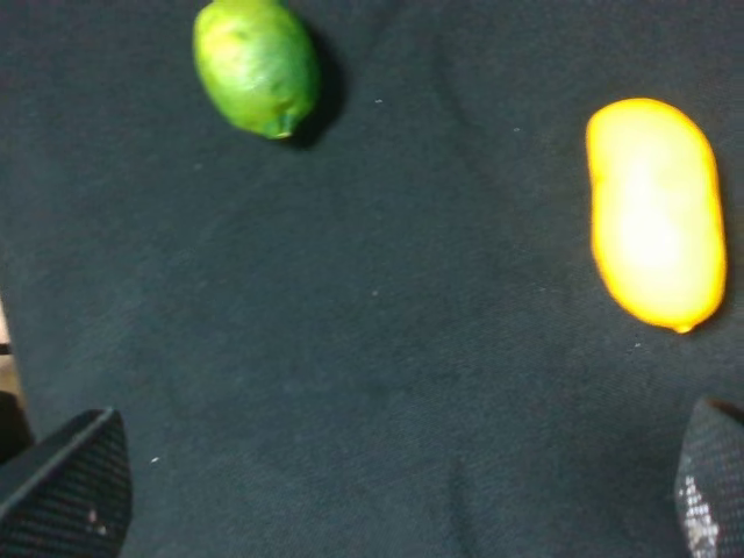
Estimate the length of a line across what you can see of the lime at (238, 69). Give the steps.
True size: about 6.7 cm
Opposite edges: (195, 69), (320, 69)
Size in the image = 320 - 195 = 125 px
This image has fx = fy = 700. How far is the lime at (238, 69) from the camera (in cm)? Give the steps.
Distance = focal length * true size / size in the image = 700 * 6.7 / 125 = 37.5 cm
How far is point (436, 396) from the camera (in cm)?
39.6
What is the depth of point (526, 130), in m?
0.402
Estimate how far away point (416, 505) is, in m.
0.394
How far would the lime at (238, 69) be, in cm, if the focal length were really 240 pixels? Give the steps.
Distance = focal length * true size / size in the image = 240 * 6.7 / 125 = 12.9 cm
